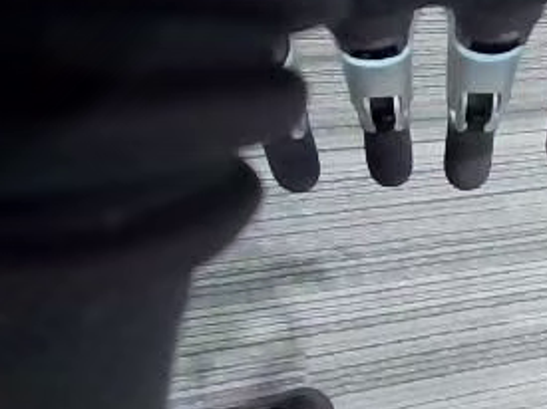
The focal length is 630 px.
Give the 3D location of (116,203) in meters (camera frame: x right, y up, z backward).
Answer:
(-0.022, 0.000, -0.096)

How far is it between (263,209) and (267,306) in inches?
3.42

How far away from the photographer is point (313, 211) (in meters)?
0.57

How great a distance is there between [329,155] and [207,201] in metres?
0.50

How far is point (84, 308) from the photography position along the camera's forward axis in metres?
0.10

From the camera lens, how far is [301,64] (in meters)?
0.61

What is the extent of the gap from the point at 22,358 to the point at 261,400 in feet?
1.50

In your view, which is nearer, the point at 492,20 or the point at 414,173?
the point at 492,20

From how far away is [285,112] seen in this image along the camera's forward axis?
80mm

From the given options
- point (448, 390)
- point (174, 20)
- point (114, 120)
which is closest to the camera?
point (174, 20)

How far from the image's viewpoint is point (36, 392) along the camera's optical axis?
0.11m

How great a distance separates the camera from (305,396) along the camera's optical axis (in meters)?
0.53

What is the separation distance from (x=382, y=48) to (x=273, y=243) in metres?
0.41

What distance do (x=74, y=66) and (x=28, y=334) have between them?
0.04m

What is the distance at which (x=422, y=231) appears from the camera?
22.47 inches

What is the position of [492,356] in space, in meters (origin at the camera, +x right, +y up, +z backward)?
(0.202, -0.142, -0.552)

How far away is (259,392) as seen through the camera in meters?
0.54

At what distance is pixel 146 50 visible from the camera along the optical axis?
67mm

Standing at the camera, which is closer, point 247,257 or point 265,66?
point 265,66

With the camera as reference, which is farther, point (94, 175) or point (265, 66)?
point (94, 175)

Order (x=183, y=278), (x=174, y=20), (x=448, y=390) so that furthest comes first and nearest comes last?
1. (x=448, y=390)
2. (x=183, y=278)
3. (x=174, y=20)

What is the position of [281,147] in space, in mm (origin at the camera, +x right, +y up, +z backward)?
(3, 21, -244)

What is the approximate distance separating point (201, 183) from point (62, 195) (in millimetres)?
20
